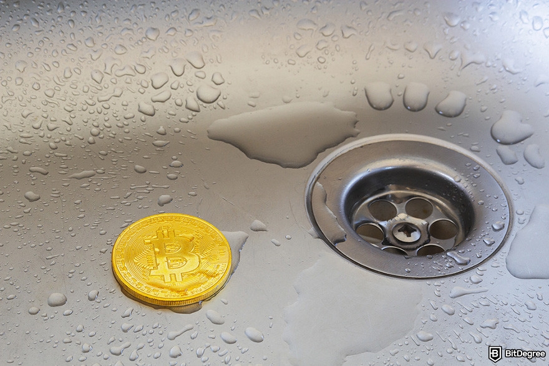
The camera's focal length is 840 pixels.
Q: open gripper how much for the small water bead near (511, 128) in cm? Tell me briefly.
A: Something like 1.7 centimetres.
Q: i wonder if the gold bitcoin coin near (171, 259) is wider than 7.6 centimetres
(yes/no)
A: No
Q: How far is the water droplet near (286, 132) from where the picture was taken in cm? Answer in a sentence.
A: Its depth is about 32.5 centimetres.
